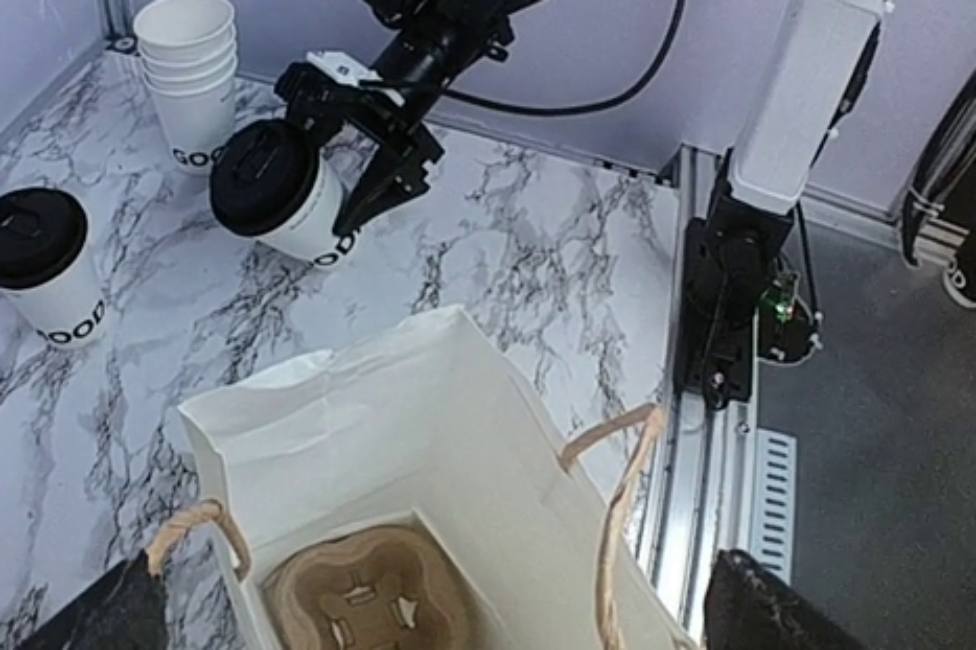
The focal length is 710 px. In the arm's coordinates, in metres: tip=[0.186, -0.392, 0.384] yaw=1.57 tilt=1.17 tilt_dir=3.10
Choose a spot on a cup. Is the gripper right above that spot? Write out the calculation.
Cup: at (34, 253)
Spot straight below the gripper: below the image
Gap right in the image ~ -0.252 m
Gap up in the image ~ 0.266 m
Image right, in the arm's axes = (cos(yaw), sin(yaw)) = (cos(1.57), sin(1.57)) = (0.001, 1.000)
Image up, in the arm's axes = (-sin(yaw), cos(yaw)) = (-1.000, 0.001)
Move = gap right * image right + gap up * image up = -0.252 * (0.001, 1.000) + 0.266 * (-1.000, 0.001) = (-0.266, -0.252) m
Goal = tip + move = (0.186, -0.392) + (-0.266, -0.252) = (-0.080, -0.644) m
Distance to move = sqrt((-0.266)**2 + (-0.252)**2) = 0.366 m
Lined up (within 0.02 m)? 0.366 >= 0.02, so no
